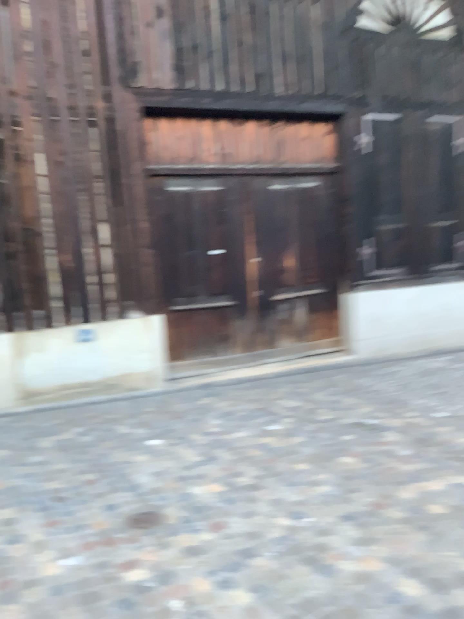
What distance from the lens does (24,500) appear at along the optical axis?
9.92 feet

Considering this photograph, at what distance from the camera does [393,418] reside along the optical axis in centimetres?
413

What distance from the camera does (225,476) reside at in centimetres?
323

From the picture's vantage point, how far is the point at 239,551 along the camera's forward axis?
2438 millimetres

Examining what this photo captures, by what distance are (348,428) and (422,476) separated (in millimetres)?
914

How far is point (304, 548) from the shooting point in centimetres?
242

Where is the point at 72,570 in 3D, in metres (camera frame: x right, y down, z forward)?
(-0.72, 1.21, 2.35)

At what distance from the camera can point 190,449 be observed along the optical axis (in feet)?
12.1

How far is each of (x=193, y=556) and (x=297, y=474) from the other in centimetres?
99

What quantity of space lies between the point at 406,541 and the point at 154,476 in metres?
1.55

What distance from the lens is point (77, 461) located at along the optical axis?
3.55 metres

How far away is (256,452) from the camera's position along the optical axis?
141 inches

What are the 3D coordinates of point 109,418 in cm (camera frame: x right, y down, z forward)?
(-105, 100, 449)

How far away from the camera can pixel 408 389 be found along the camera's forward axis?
16.2ft

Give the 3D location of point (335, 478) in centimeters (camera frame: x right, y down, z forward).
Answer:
(63, 105, 311)
